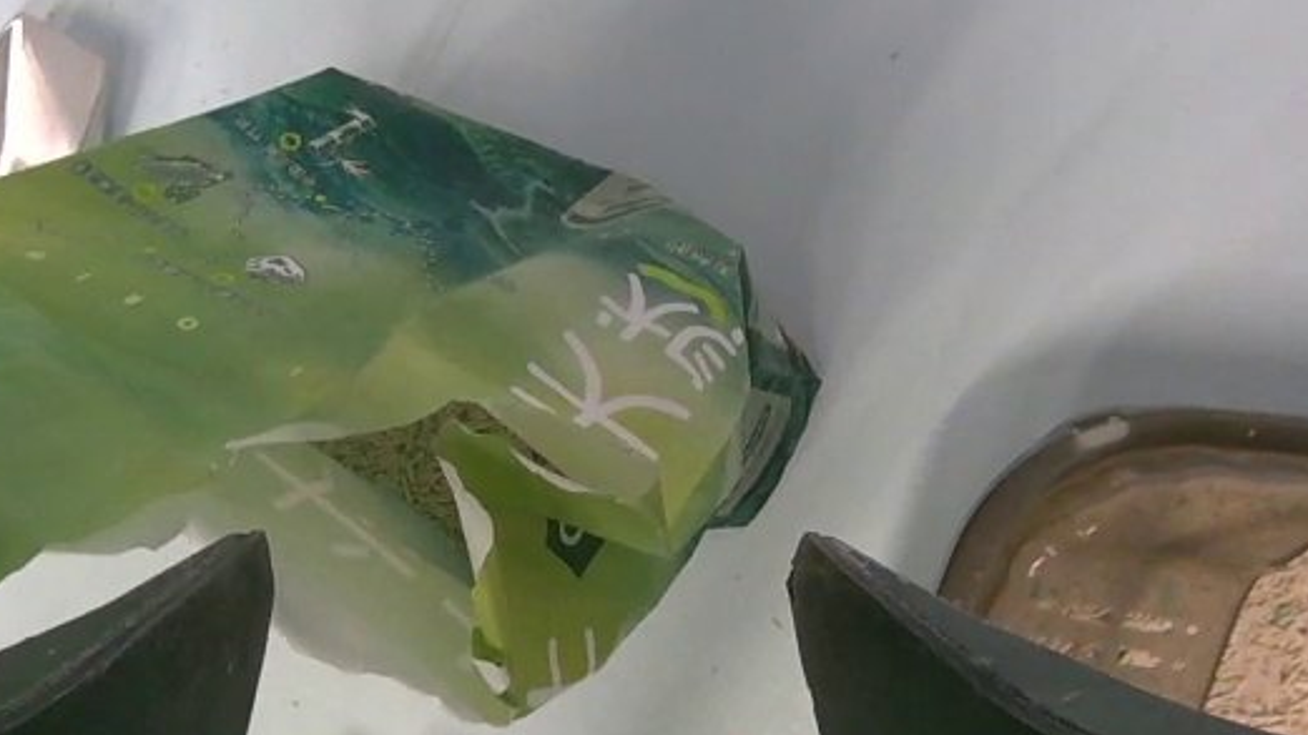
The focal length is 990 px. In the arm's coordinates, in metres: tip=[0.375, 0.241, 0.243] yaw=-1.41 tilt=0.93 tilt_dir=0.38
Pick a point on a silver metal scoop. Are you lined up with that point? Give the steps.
Silver metal scoop: at (28, 109)
Going straight down, the gripper lands at: (571, 539)
Offset right in the picture ≈ -0.299 m
Offset up in the picture ≈ 0.171 m
Picture right, in the arm's axes = (cos(yaw), sin(yaw)) = (cos(-1.41), sin(-1.41)) = (0.160, -0.987)
Picture up, in the arm's axes = (-sin(yaw), cos(yaw)) = (0.987, 0.160)
Move = offset right · picture right + offset up · picture up = -0.299 · (0.160, -0.987) + 0.171 · (0.987, 0.160) = (0.121, 0.322) m
Target = tip + move = (0.375, 0.241) + (0.121, 0.322) = (0.496, 0.563) m
Distance to move = √(0.121² + 0.322²) = 0.344 m
Lined up (within 0.02 m)? 0.344 ≥ 0.02, so no
